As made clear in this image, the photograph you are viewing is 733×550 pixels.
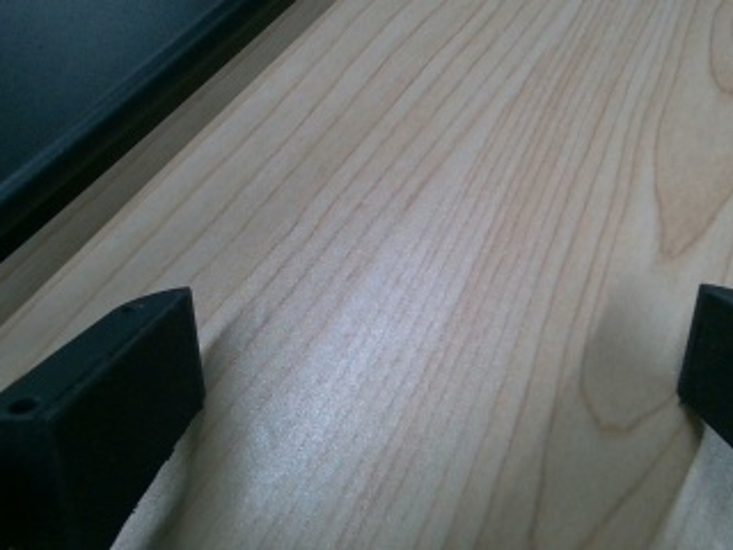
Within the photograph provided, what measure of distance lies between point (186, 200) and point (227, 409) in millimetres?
57

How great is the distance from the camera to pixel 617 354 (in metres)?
0.109

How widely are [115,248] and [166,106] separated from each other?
0.150ft

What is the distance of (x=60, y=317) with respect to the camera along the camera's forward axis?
11.2 cm

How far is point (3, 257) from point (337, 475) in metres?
0.097

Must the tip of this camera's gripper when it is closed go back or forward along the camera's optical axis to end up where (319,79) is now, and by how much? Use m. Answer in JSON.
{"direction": "forward", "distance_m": 0.037}

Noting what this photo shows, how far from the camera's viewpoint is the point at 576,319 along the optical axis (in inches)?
4.46

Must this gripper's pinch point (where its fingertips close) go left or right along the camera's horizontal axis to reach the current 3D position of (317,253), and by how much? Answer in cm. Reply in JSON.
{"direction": "left", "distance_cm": 2.6}

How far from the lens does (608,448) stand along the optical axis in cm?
10.1

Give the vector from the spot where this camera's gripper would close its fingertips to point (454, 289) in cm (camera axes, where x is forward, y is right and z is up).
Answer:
(0.5, 0.7, 0.4)

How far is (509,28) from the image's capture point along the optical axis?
0.158m

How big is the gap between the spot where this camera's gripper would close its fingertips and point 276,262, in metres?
0.039

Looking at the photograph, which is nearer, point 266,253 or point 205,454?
point 205,454

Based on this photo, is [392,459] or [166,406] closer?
[166,406]

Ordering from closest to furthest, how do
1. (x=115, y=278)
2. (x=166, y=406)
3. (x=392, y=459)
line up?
(x=166, y=406), (x=392, y=459), (x=115, y=278)

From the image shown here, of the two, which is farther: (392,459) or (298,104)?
(298,104)

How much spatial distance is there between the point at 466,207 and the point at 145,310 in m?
0.081

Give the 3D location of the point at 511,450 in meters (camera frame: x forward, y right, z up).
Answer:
(0.101, 0.030, -0.036)

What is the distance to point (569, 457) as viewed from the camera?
0.329ft

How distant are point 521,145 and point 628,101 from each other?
0.038m

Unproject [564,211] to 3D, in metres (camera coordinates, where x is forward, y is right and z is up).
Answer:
(0.127, 0.051, 0.016)

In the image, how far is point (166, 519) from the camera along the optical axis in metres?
0.089

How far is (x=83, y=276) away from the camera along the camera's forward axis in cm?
12.4

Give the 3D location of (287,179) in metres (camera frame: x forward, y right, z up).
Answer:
(0.134, -0.021, 0.025)

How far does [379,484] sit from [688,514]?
0.202 ft

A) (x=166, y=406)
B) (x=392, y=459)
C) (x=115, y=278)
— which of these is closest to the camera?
(x=166, y=406)

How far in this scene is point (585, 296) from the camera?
0.380 ft
